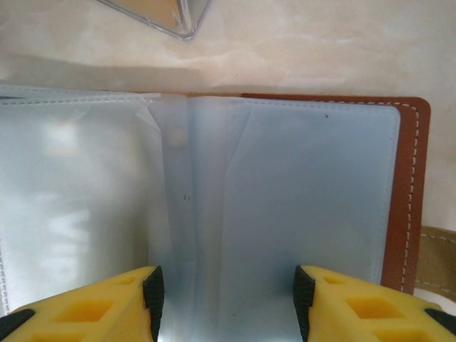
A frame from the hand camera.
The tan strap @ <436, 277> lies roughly 2.6 in from the fingertips.
